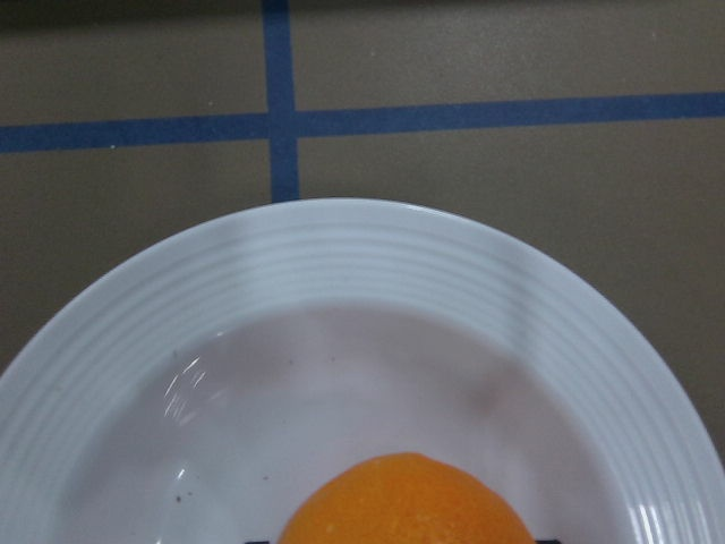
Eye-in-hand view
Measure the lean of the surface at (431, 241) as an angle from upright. 71°
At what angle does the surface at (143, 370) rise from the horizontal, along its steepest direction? 23°
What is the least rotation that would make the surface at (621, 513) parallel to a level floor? 25°
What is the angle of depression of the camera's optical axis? 82°
